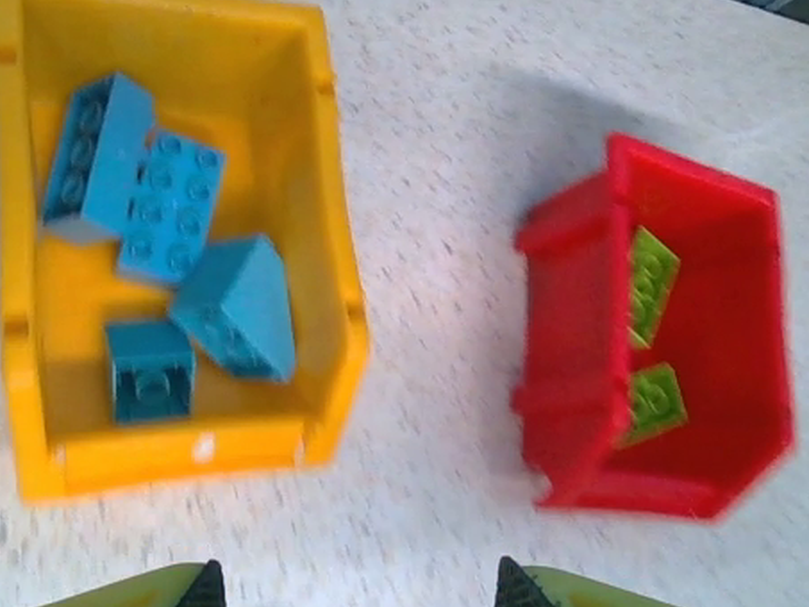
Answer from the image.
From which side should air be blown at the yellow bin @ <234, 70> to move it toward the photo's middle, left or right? Left
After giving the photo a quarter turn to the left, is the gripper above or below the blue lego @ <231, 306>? Above
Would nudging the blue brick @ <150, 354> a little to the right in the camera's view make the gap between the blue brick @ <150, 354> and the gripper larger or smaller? Smaller
